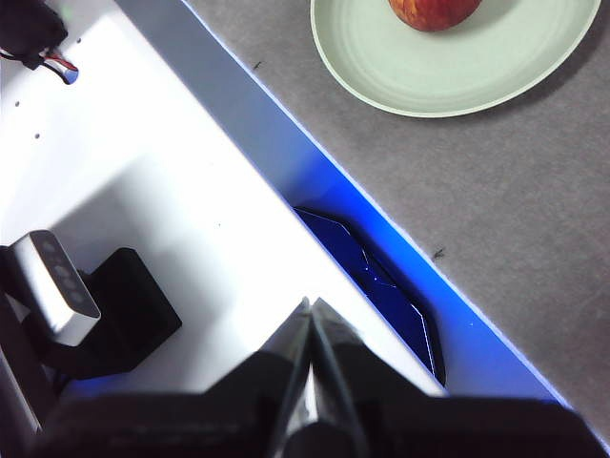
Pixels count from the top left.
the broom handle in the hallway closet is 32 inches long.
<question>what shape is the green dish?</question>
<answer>it looks round, though part of it is cut off by the photo's edge.</answer>
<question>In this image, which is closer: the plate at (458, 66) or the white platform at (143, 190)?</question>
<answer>The plate.</answer>
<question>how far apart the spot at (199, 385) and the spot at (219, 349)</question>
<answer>33 mm.</answer>
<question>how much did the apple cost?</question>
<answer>i can't tell the apple's price from a photo.</answer>
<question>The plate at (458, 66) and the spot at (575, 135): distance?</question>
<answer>93 mm.</answer>
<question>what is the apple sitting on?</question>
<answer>a pale green plate</answer>
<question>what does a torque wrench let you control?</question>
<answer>it lets you control how tightly you turn a bolt or nut.</answer>
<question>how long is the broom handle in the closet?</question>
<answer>it's 32 inches long.</answer>
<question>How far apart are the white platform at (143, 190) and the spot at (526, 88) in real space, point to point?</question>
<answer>315 mm.</answer>
